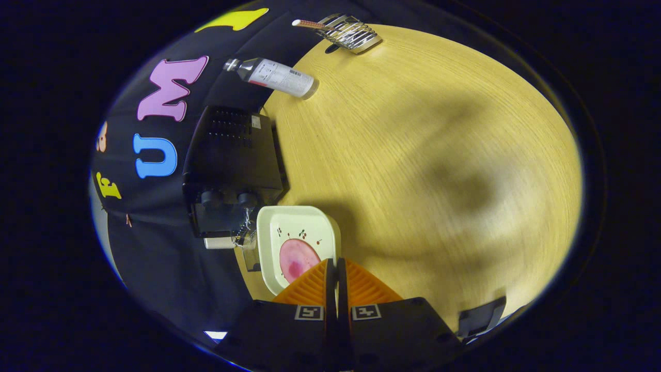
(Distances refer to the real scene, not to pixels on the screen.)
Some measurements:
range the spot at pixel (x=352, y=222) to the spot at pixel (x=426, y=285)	13.0 cm
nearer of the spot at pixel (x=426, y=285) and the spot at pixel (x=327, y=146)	The spot at pixel (x=426, y=285)
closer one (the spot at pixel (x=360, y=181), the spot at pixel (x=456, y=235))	The spot at pixel (x=456, y=235)
